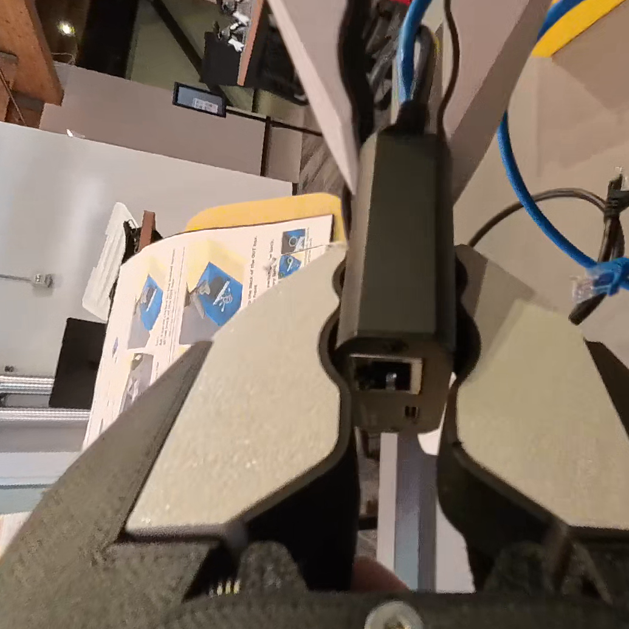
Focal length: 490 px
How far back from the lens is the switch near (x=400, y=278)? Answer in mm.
86 millimeters
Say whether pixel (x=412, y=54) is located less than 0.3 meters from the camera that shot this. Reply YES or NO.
YES
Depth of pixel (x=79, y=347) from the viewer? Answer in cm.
193.9 centimeters
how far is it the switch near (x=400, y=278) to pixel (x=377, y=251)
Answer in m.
0.007 meters
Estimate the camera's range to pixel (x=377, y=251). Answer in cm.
9.0 centimeters
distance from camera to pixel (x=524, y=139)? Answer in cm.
47.8 centimeters
